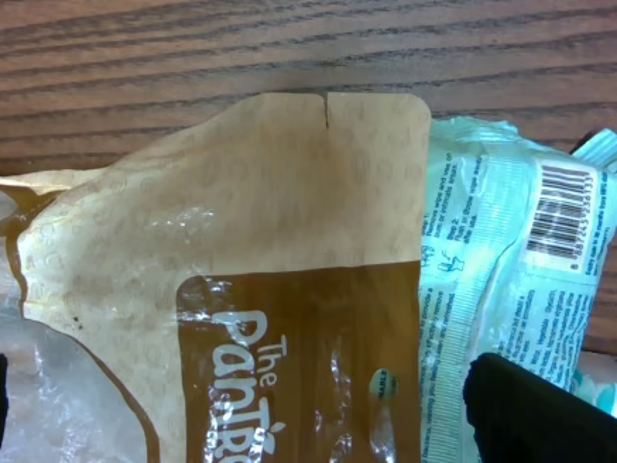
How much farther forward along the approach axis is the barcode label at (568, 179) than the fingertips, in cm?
4.1 cm.
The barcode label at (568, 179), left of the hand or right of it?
Right.
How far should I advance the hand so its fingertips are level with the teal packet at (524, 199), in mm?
39 mm.
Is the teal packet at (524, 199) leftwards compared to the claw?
No.
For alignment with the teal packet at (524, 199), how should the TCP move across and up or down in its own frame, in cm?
Right by 7.3 cm and up by 2.3 cm.
